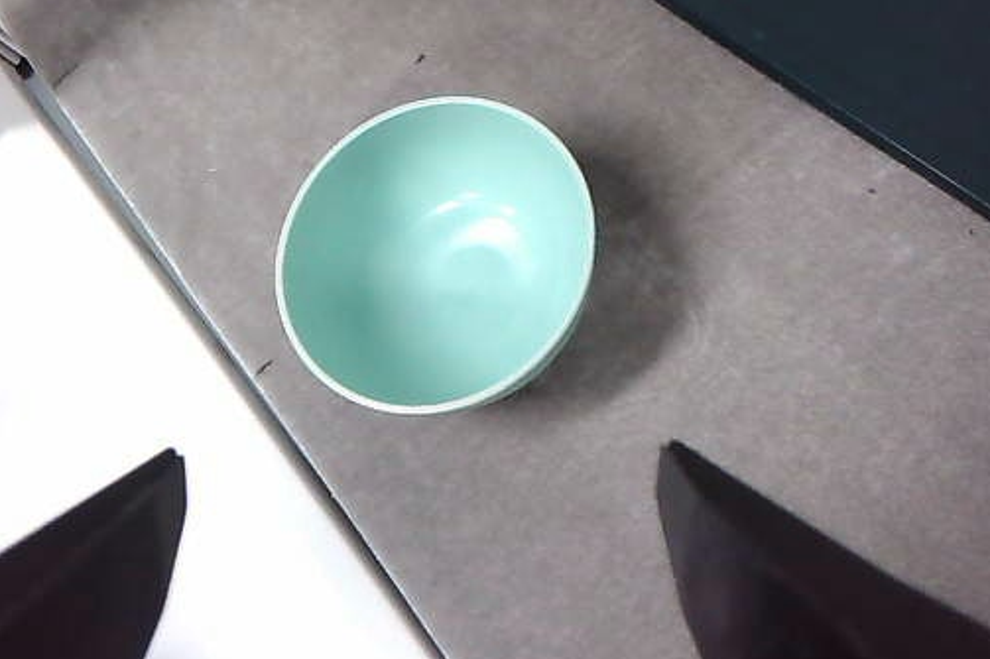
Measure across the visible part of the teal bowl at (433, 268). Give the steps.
Actual size ≈ 11.7 cm
Edge pixels: (278, 255), (593, 255)
Size in pixels = 593 - 278 = 315 px
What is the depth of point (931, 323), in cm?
30.0
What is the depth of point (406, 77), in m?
0.415
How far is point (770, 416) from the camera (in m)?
0.309
